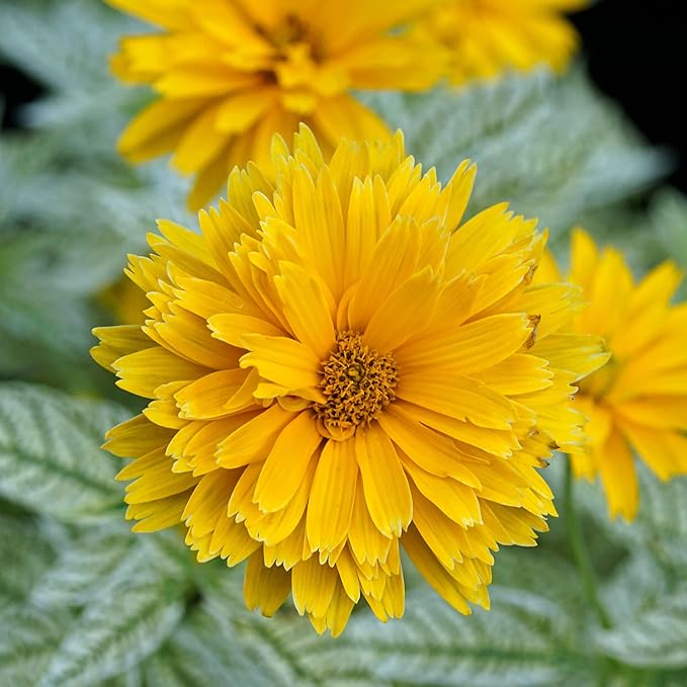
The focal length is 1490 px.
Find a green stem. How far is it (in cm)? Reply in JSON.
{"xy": [582, 548], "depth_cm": 27.4}
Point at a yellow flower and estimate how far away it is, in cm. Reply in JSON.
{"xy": [348, 381], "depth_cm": 23.1}
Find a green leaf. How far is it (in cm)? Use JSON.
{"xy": [527, 142], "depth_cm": 35.0}
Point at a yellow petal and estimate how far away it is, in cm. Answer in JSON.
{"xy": [383, 482], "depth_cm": 22.5}
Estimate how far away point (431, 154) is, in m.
0.326
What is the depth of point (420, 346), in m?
0.230
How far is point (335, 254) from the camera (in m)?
0.228
